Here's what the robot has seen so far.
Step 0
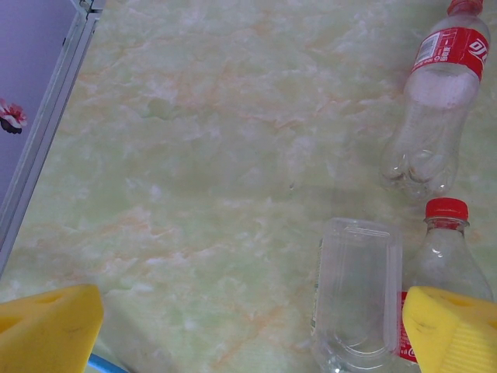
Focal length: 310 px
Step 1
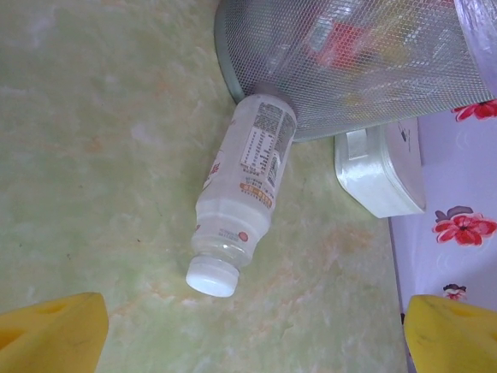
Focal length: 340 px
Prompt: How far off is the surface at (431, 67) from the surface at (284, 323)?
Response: ~30.3 centimetres.

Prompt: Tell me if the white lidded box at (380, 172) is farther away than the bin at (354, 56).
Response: Yes.

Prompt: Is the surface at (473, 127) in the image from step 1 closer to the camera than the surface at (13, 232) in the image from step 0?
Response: No.

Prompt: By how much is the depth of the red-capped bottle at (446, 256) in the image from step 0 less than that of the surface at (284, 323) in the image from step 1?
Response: 15.4 centimetres.

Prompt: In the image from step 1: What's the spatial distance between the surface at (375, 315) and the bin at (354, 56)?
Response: ~47.0 centimetres.

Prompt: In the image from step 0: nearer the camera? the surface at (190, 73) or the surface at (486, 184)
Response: The surface at (486, 184).

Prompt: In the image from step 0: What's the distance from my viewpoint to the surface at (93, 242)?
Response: ~29.6 centimetres.

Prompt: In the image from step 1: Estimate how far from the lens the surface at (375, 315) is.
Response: ~59.5 centimetres.

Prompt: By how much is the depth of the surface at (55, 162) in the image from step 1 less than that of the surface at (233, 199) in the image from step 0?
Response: 7.9 centimetres.

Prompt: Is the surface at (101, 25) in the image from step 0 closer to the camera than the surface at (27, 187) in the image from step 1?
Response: No.

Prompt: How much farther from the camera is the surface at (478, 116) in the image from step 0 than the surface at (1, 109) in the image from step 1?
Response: 11.6 centimetres.

